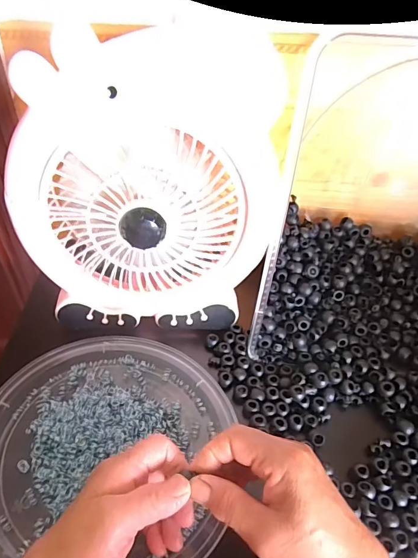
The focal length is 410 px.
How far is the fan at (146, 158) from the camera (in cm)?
38.9
